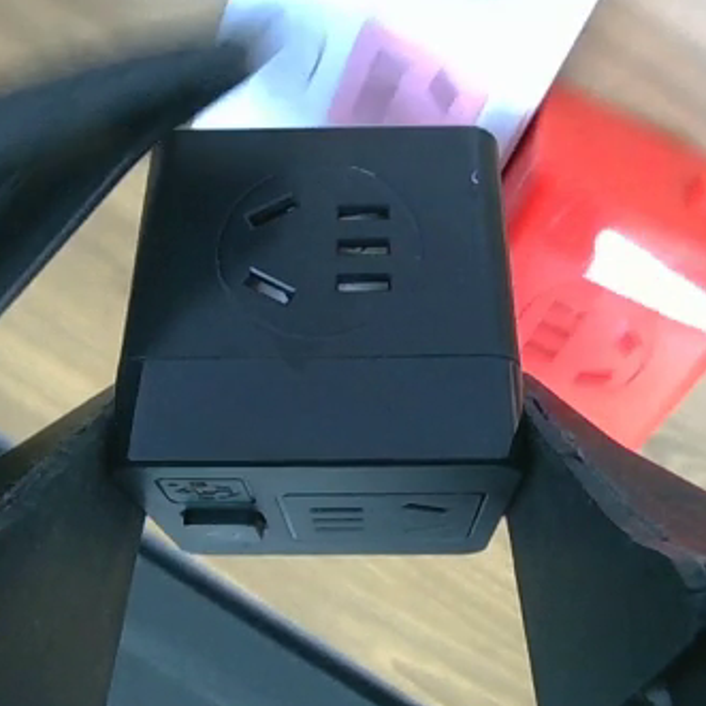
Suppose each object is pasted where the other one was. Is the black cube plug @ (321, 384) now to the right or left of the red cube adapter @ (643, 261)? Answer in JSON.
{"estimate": "right"}
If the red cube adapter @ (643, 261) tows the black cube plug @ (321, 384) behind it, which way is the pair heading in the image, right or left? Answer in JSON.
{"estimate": "right"}
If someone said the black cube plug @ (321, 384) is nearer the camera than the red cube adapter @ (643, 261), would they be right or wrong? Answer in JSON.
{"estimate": "right"}
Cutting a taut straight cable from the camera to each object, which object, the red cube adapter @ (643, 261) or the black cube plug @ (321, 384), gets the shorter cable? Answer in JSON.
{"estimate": "the black cube plug"}
